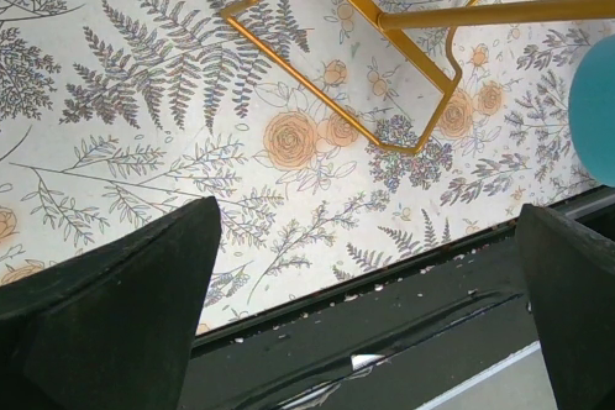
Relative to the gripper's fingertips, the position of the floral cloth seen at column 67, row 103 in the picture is higher.
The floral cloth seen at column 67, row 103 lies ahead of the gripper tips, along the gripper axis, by 12.4 centimeters.
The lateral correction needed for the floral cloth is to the left.
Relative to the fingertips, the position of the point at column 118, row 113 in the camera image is higher.
